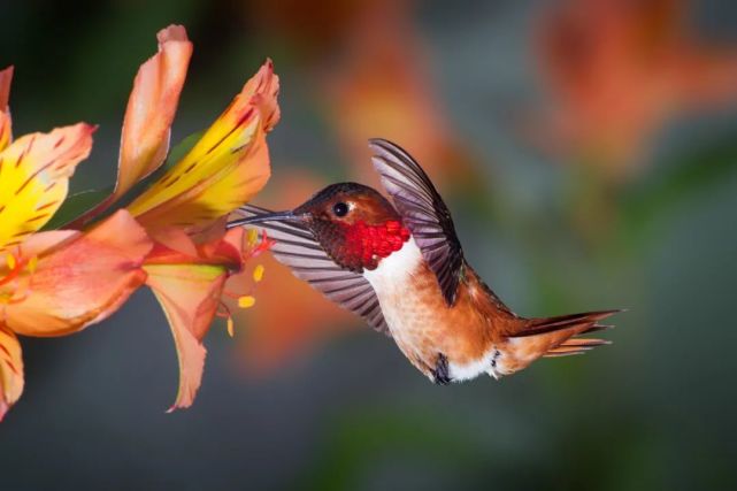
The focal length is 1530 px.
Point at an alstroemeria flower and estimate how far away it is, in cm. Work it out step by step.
Location: (190, 191)
Opposite edges: (183, 29), (186, 405)
Size in the image = √((186 − 183)² + (405 − 29)²) = 376 px
Real size ≈ 7.7 cm
Depth = focal length × real size / size in the image = 1530 × 7.7 / 376 = 31.3 cm
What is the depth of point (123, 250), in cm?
28.8
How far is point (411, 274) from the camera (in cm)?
37.5
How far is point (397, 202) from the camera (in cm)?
36.9
